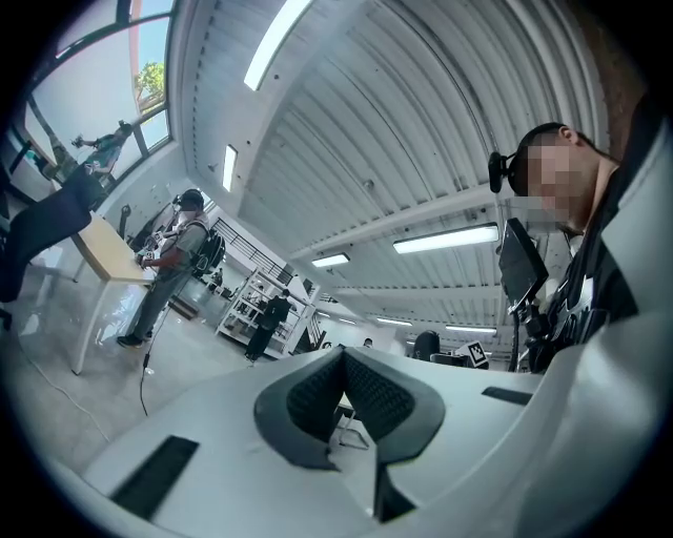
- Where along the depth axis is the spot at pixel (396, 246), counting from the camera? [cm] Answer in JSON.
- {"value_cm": 194.9}
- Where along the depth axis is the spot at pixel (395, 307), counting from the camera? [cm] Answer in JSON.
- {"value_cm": 464.5}
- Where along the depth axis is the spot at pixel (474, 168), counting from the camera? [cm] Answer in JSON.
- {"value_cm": 108.9}
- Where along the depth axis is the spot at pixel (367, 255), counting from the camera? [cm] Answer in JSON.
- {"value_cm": 311.9}
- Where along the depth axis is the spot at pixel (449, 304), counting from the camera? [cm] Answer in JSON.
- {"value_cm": 319.9}
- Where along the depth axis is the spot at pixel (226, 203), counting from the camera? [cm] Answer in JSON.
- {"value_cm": 368.2}
